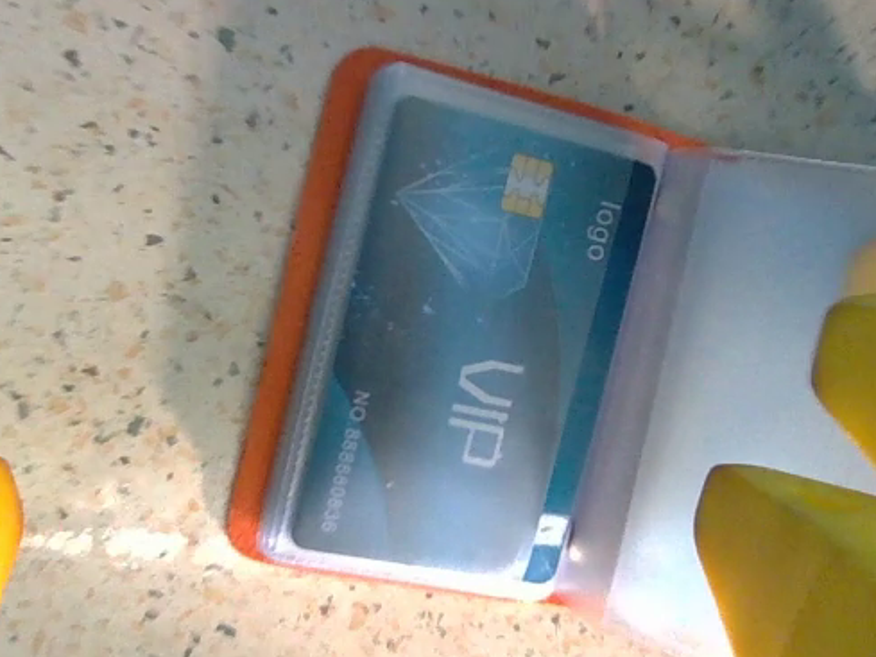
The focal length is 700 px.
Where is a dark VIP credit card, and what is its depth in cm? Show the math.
Location: (502, 231)
Endpoints: (419, 564), (528, 130)
Span in the image = sqrt((528 - 419)^2 + (564 - 130)^2) = 447 px
Real span ≈ 8.5 cm
Distance = focal length * real span / span in the image = 700 * 8.5 / 447 = 13.3 cm
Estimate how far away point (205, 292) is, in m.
0.132
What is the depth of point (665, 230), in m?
0.138
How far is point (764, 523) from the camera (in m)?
0.080
